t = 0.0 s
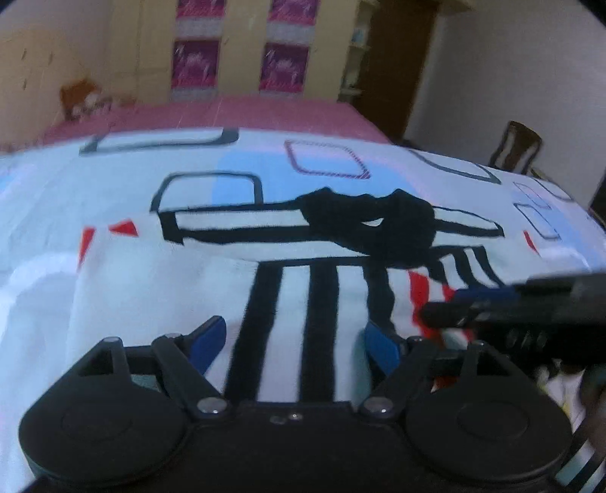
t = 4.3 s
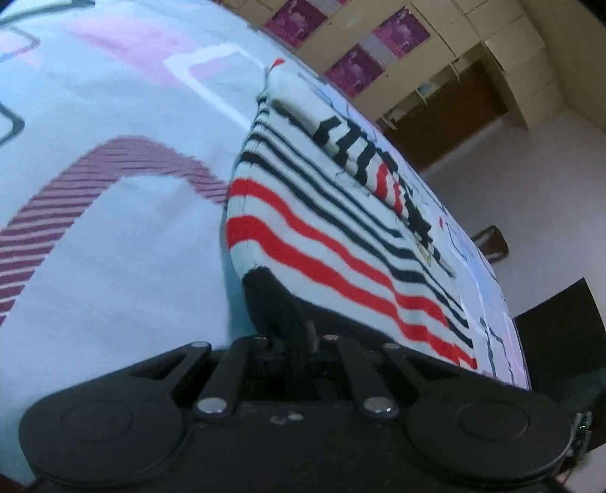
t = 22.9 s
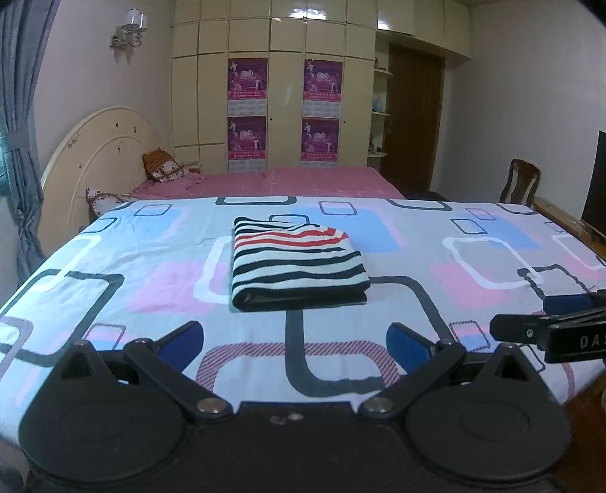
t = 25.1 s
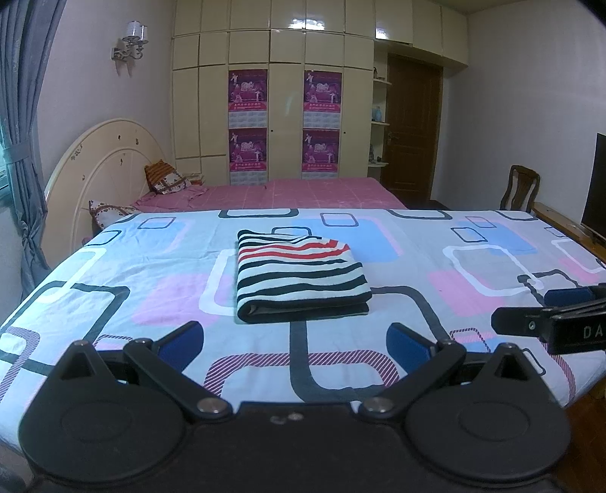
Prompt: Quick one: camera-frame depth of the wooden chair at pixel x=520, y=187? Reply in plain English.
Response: I'd say 210.3 centimeters.

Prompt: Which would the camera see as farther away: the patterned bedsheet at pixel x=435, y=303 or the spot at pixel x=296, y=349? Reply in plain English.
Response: The patterned bedsheet at pixel x=435, y=303.

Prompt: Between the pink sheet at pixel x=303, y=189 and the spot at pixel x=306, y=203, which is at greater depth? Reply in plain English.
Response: Probably the pink sheet at pixel x=303, y=189.

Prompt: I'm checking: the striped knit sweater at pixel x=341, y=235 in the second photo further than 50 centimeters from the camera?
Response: no

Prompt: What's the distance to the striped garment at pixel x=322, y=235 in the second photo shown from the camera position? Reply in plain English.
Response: Maybe 21.4 centimeters.

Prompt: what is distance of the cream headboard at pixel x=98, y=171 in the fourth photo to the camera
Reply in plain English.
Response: Maybe 119.7 centimeters.

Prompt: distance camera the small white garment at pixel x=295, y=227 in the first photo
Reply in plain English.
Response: It's roughly 23.5 centimeters from the lens.

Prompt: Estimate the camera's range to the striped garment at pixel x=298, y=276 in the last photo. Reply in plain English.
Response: 44.3 centimeters or so.

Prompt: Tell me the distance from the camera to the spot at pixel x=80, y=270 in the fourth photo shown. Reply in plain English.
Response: Maybe 46.1 centimeters.

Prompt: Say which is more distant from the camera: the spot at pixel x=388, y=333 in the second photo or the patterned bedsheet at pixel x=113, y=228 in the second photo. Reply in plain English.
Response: The spot at pixel x=388, y=333 in the second photo, by depth.

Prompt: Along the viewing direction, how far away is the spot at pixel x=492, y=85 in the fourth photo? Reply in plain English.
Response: About 225.4 centimeters.

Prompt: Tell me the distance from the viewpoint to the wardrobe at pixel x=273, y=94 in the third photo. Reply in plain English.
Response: About 251.1 centimeters from the camera.

